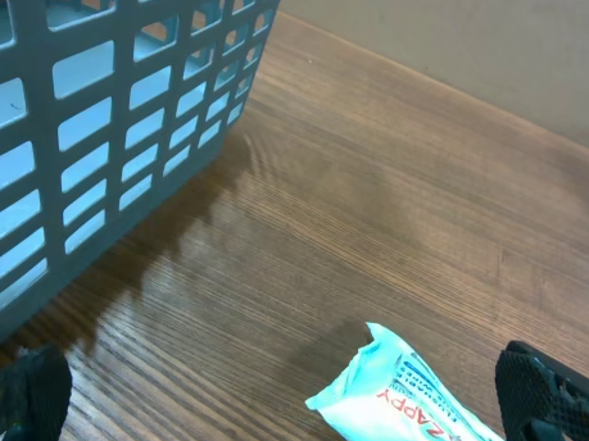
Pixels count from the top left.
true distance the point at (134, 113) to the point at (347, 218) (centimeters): 20.1
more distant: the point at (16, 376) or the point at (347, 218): point at (347, 218)
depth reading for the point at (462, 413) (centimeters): 20.1
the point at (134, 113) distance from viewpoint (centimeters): 17.3
